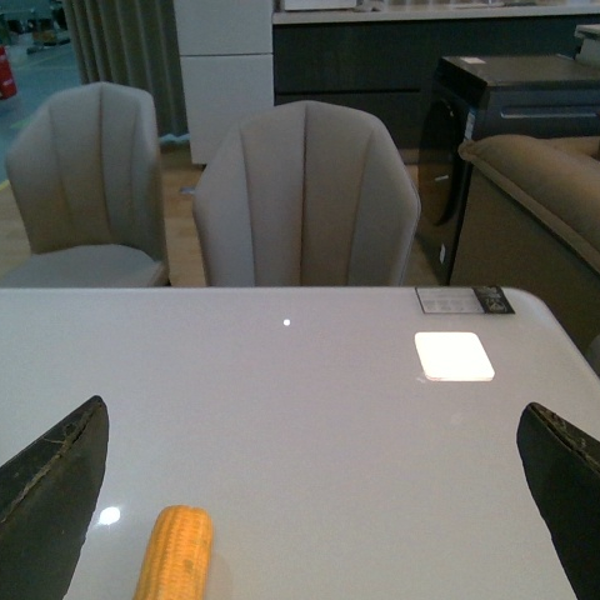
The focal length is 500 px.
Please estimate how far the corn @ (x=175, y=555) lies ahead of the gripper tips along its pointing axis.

0.153 meters

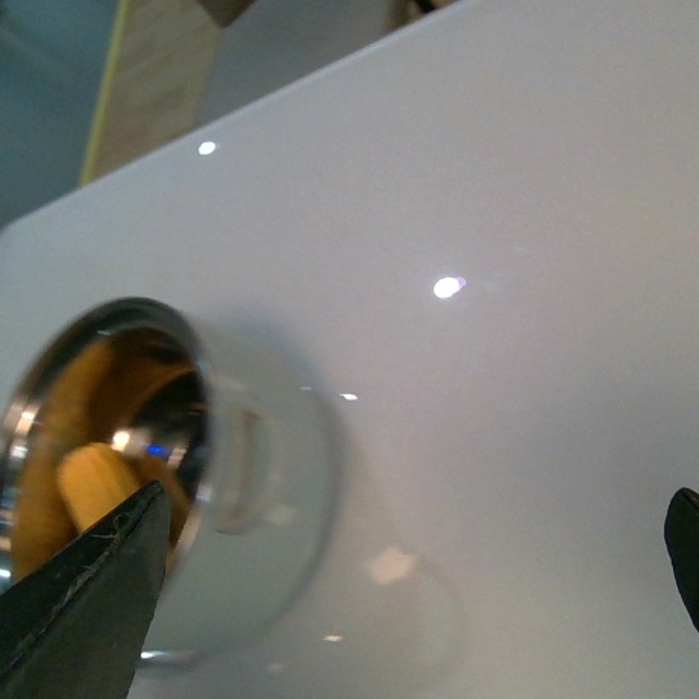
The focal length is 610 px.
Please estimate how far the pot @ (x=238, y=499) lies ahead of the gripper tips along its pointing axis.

0.184 meters

